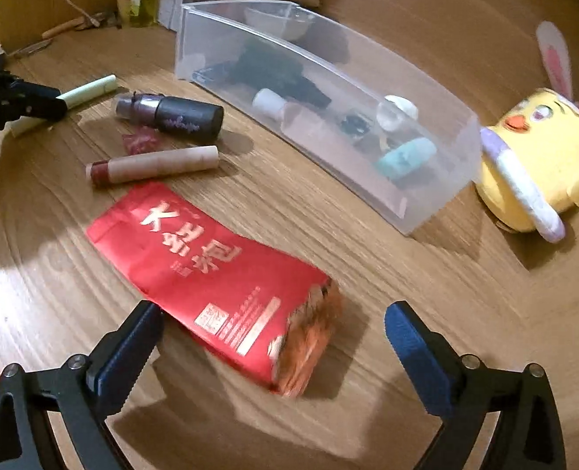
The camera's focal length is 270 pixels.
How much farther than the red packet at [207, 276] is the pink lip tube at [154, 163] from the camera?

Close to 3.0 cm.

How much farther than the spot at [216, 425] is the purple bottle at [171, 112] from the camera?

Close to 6.2 cm.

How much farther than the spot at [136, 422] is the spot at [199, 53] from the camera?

Close to 10.2 cm.

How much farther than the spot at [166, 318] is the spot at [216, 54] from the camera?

Close to 6.3 cm.

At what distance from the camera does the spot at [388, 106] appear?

It's roughly 13.4 cm from the lens.

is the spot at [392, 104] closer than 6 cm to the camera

No.

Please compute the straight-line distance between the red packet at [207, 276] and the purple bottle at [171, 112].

Around 11.7 cm, point to point.

